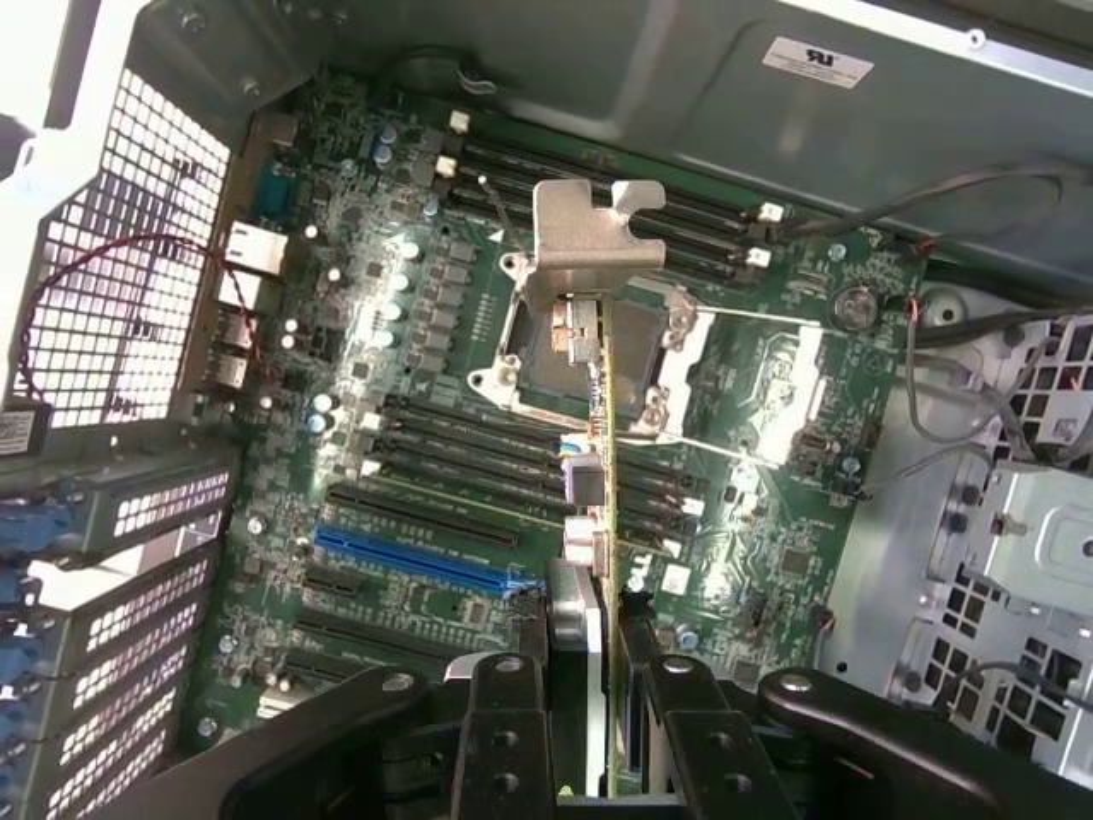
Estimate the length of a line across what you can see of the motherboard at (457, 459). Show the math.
Real span ≈ 30.1 cm
Opposite edges: (210, 396), (838, 557)
Span in pixels = sqrt((838 - 210)^2 + (557 - 396)^2) = 648 px
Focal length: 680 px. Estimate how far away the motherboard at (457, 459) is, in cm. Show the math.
Distance from the camera = focal length * real span / span in pixels = 680 * 30.1 / 648 = 31.6 cm
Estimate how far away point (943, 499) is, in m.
0.336
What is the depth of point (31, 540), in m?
0.192
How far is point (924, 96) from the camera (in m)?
0.203
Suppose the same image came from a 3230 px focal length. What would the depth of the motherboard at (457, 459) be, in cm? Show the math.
Distance from the camera = focal length * real span / span in pixels = 3230 * 30.1 / 648 = 150.0 cm
